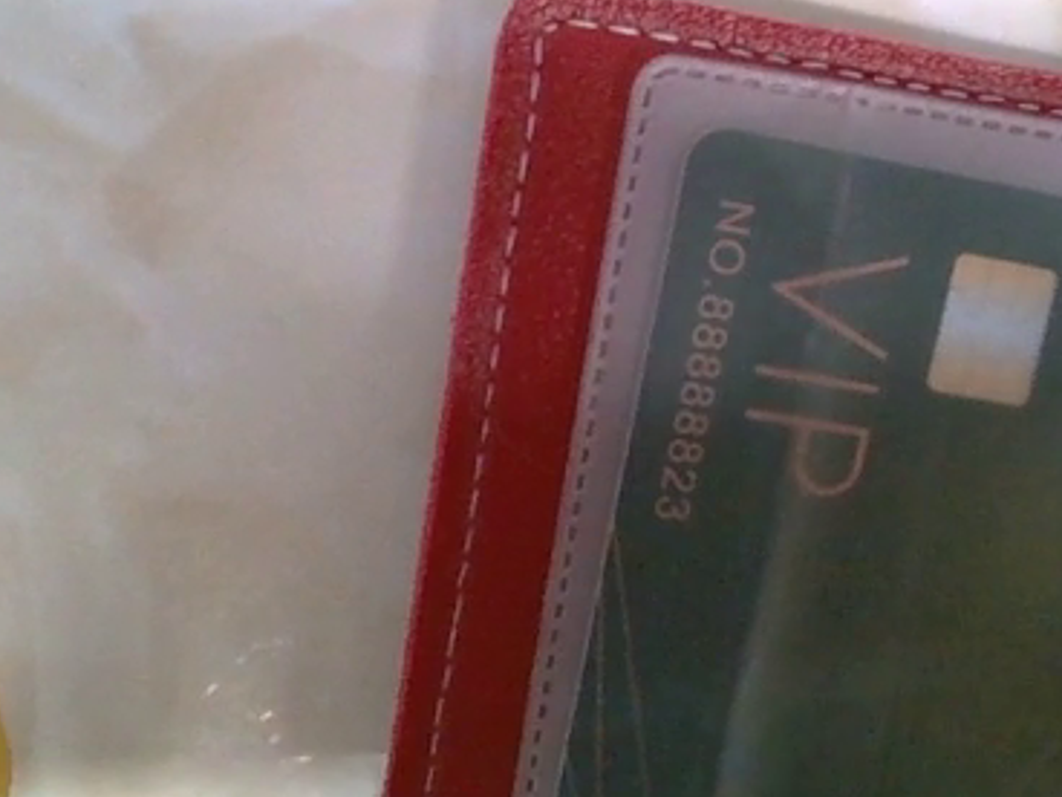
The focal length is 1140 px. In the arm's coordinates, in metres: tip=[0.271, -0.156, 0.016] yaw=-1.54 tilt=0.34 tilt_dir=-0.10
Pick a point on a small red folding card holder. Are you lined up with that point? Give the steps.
Small red folding card holder: pixel (887, 371)
Going straight down, the gripper lands at: (566, 716)
Gap right in the image ≈ 0.026 m
Gap up in the image ≈ 0.029 m
Image right, in the arm's axes = (cos(yaw), sin(yaw)) = (cos(-1.54), sin(-1.54)) = (0.031, -1.000)
Image up, in the arm's axes = (-sin(yaw), cos(yaw)) = (1.000, 0.031)
Move = gap right × image right + gap up × image up = 0.026 × (0.031, -1.000) + 0.029 × (1.000, 0.031) = (0.030, -0.025) m
Target = tip + move = (0.271, -0.156) + (0.030, -0.025) = (0.301, -0.181) m
Length of the move = √(0.030² + (-0.025)²) = 0.039 m
Lined up (within 0.02 m)? 0.039 ≥ 0.02, so no
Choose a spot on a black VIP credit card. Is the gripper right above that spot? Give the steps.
Black VIP credit card: pixel (959, 443)
Going straight down, the gripper lands at: (566, 716)
Gap right in the image ≈ 0.032 m
Gap up in the image ≈ 0.024 m
Image right, in the arm's axes = (cos(yaw), sin(yaw)) = (cos(-1.54), sin(-1.54)) = (0.031, -1.000)
Image up, in the arm's axes = (-sin(yaw), cos(yaw)) = (1.000, 0.031)
Move = gap right × image right + gap up × image up = 0.032 × (0.031, -1.000) + 0.024 × (1.000, 0.031) = (0.025, -0.031) m
Target = tip + move = (0.271, -0.156) + (0.025, -0.031) = (0.296, -0.187) m
Length of the move = √(0.025² + (-0.031)²) = 0.040 m
Lined up (within 0.02 m)? 0.040 ≥ 0.02, so no
